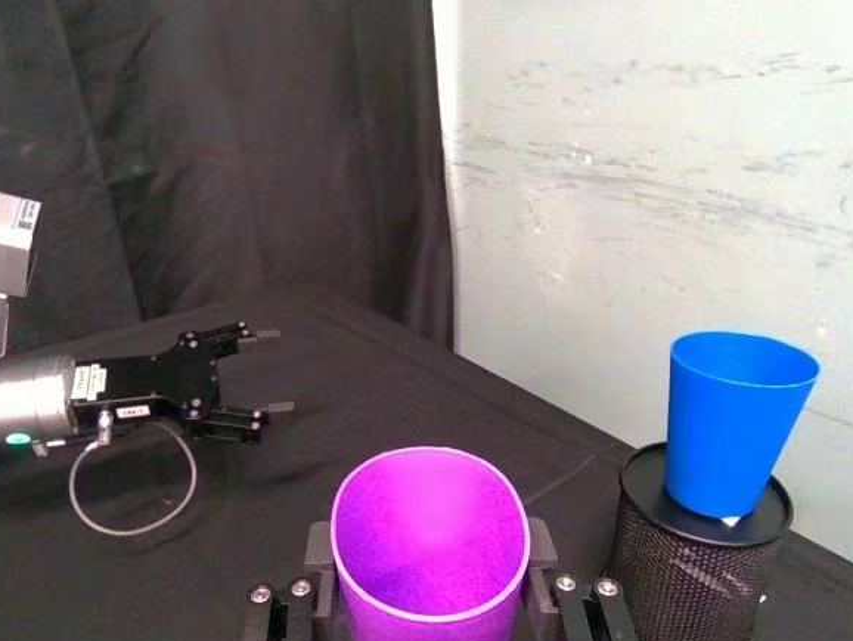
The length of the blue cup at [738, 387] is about ninety-three millimetres.
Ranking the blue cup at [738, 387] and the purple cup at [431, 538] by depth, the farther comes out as the blue cup.
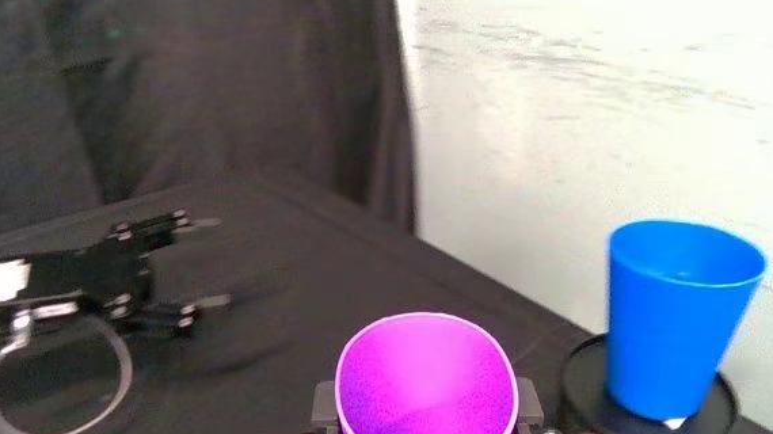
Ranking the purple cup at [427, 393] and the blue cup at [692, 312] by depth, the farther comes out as the blue cup.
